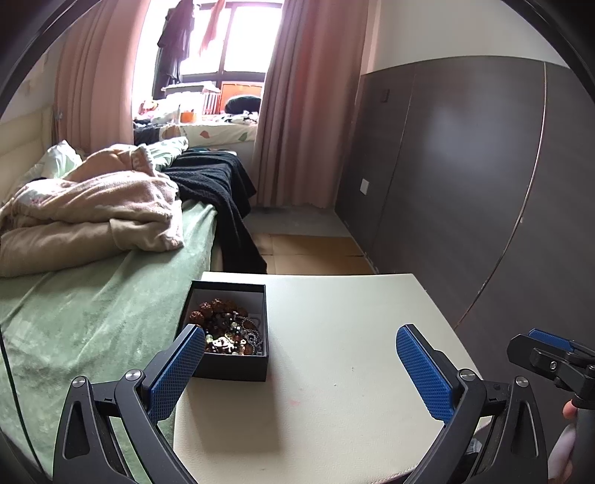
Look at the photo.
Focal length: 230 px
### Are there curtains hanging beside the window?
Yes, pinkish curtains hang beside the window.

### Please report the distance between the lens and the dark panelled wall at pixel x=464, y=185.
Around 616 mm.

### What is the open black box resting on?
The open black box is resting on a cream-white table.

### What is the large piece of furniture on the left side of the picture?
It is a bed with a green covering.

